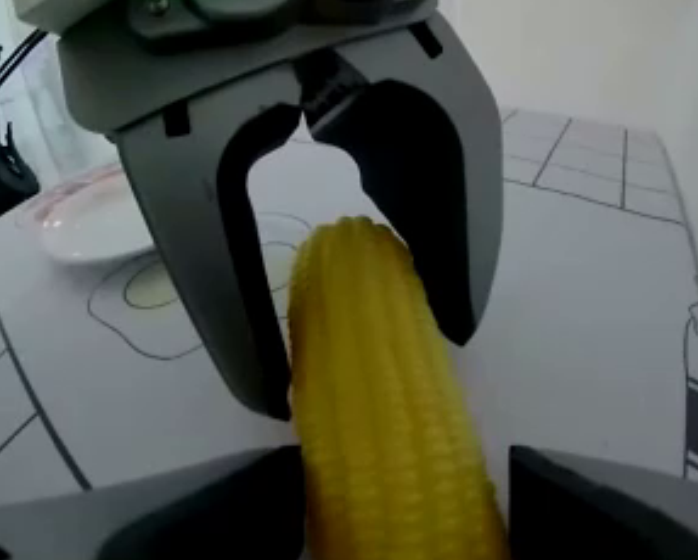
Distance of the plate @ 88,230 from the lens? In centimeters, please. No need to be exact. Answer in JSON.
Answer: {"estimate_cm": 26}
Distance of the point at 159,376 from the lens? In centimeters, please. No need to be exact. Answer in JSON.
Answer: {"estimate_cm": 15}
Distance of the point at 278,164 from the lens? In centimeters, please. No need to be exact. Answer in JSON.
Answer: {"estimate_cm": 32}
